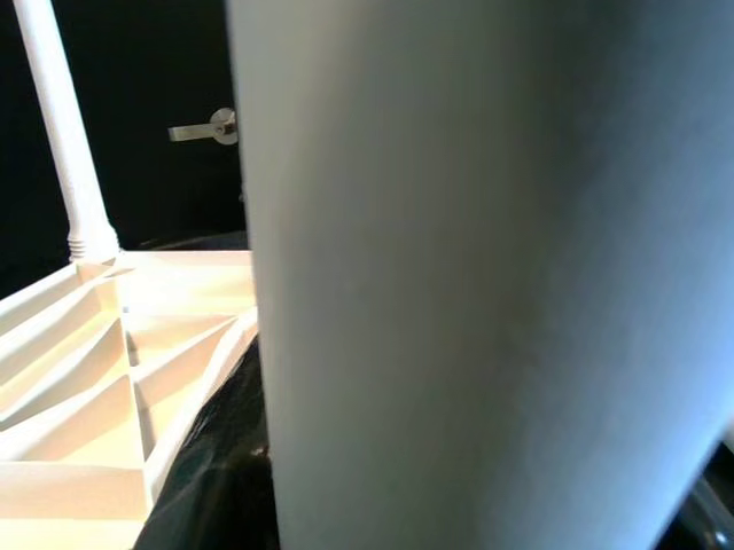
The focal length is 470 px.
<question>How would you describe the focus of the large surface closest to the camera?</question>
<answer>It is blurry and out of focus.</answer>
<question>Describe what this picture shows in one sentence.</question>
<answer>A large, smooth pale grey surface blocks much of the view, with a ribbed white plastic structure and pole at the left and a dark door with a metal lever handle behind.</answer>
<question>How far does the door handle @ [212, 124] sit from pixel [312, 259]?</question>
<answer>Looks like 738 mm.</answer>
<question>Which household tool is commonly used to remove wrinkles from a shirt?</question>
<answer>An iron</answer>
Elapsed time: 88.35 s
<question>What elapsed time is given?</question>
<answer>88.35 s</answer>
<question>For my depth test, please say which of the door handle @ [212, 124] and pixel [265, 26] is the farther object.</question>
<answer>the door handle @ [212, 124]</answer>
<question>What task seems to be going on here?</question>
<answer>It's unclear; the view is mostly blocked</answer>
